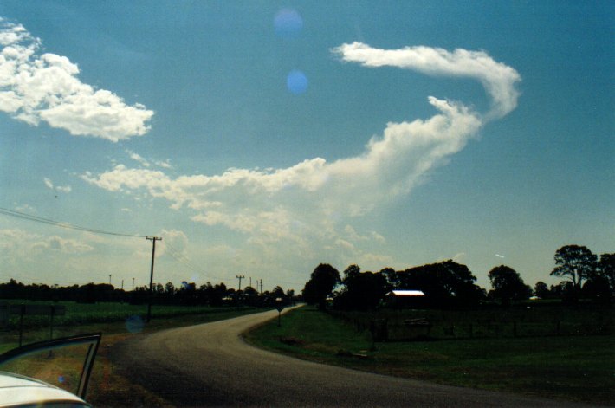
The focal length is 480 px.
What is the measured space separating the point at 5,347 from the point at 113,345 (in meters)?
5.16

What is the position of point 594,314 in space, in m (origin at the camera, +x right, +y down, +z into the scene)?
(37.24, 14.38, 62.12)

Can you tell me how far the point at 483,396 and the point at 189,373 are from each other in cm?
914

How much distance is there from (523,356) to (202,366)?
48.1 feet

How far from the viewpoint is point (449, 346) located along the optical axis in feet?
90.5

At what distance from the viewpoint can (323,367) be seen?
59.6 ft

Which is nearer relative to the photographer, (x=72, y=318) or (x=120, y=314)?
(x=72, y=318)

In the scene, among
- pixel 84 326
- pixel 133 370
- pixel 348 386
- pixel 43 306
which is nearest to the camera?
pixel 348 386

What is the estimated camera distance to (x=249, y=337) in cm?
3475

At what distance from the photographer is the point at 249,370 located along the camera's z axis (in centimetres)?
1689

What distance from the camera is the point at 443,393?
12656 millimetres

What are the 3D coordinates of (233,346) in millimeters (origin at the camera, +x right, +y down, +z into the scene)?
(-4215, 8085, 27266)

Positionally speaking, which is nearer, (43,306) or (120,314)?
(43,306)

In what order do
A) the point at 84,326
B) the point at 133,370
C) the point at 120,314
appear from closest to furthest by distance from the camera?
the point at 133,370
the point at 84,326
the point at 120,314

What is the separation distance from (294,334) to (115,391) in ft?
86.9

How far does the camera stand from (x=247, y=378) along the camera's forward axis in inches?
590

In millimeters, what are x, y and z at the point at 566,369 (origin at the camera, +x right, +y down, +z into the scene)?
(9521, 6092, 17641)

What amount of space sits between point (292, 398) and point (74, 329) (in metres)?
35.4

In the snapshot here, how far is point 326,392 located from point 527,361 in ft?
38.7

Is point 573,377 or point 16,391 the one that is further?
point 573,377

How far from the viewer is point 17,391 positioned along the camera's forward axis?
2572 millimetres

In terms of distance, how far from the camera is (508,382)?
1495 cm

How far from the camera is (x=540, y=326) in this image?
4316cm
